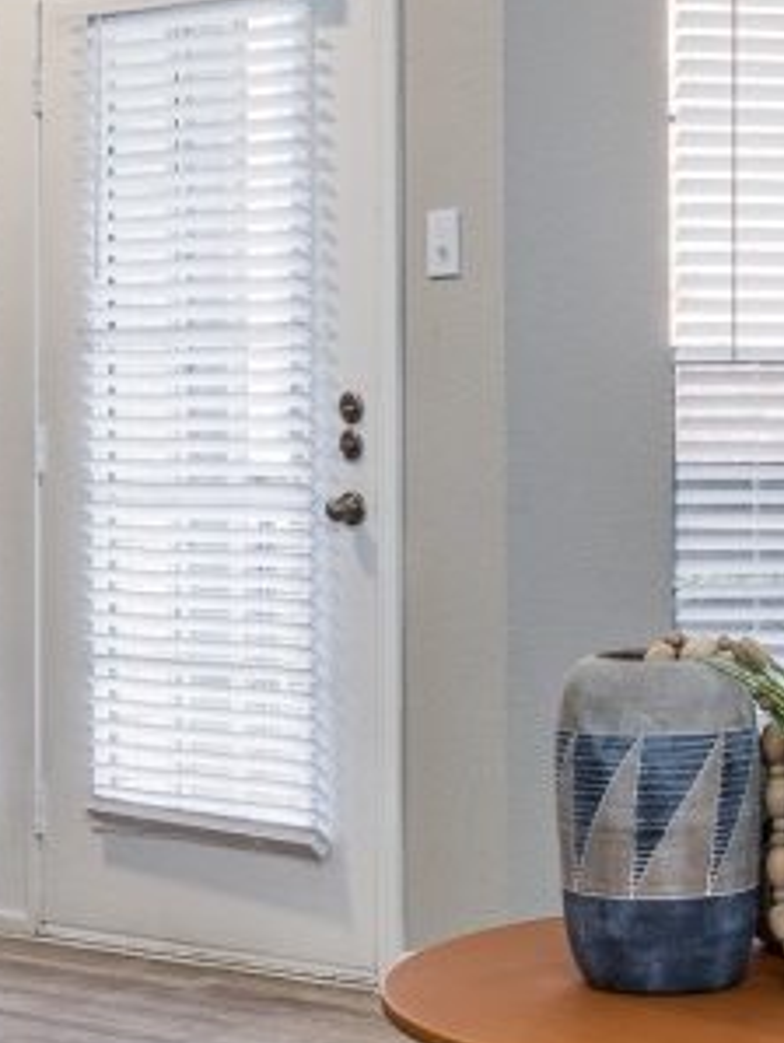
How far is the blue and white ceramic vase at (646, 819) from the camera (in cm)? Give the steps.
Edges: (661, 644), (661, 996)
True size ≈ 35.9 cm
Size in pixels = 996 - 644 = 352 px
Focal length ≈ 2460 px
Depth = focal length * true size / size in pixels = 2460 * 35.9 / 352 = 250.9 cm
